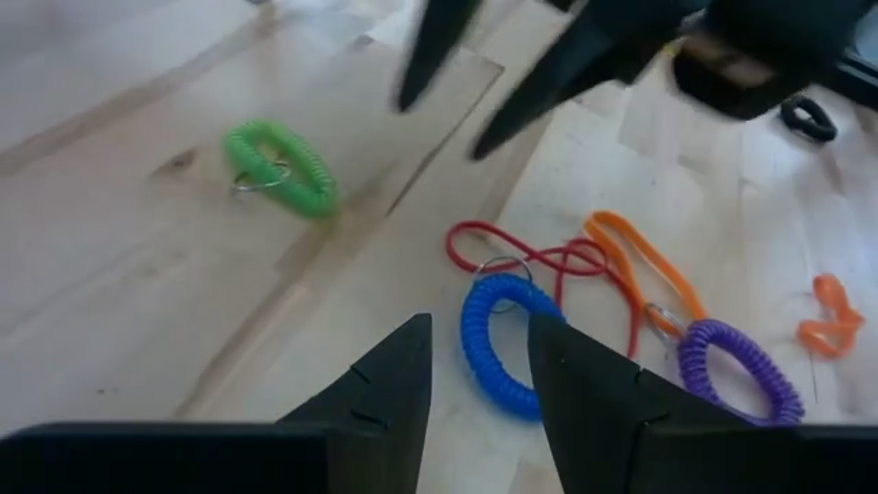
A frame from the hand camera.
* **remaining TCP advance to the blue coil at pixel column 497, row 342 (centimetres):** 5.4
* **Hand cam up/down from the gripper axis for the blue coil at pixel column 497, row 342:** down
* **the blue coil at pixel column 497, row 342 left-right relation to gripper:** right
